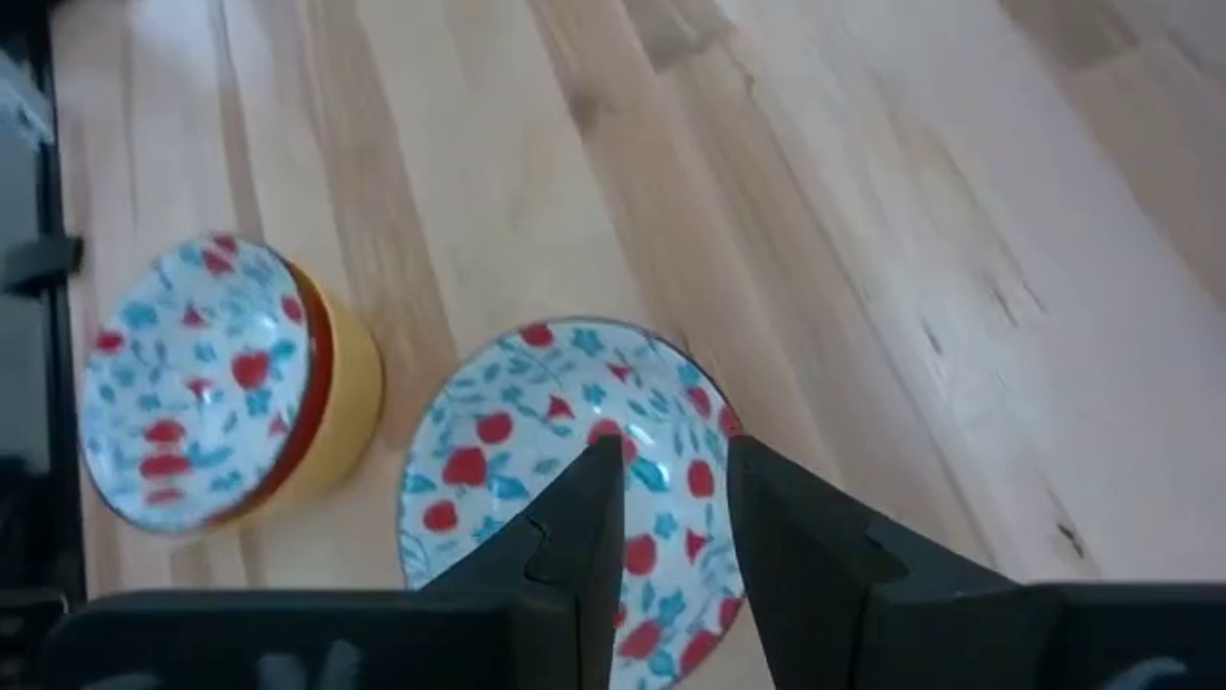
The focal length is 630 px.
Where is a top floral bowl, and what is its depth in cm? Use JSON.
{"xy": [198, 365], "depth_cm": 29.2}
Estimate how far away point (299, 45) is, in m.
0.36
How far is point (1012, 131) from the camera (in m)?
0.23
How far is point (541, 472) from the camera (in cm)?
24.5
